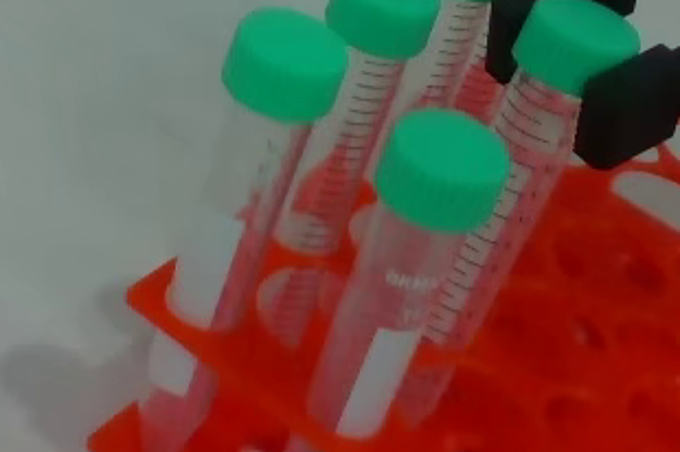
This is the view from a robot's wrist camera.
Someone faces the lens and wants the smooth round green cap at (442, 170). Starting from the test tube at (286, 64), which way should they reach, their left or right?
left
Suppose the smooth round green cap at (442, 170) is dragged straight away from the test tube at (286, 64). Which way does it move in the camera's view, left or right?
right
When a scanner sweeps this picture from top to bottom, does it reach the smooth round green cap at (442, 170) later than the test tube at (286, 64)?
yes
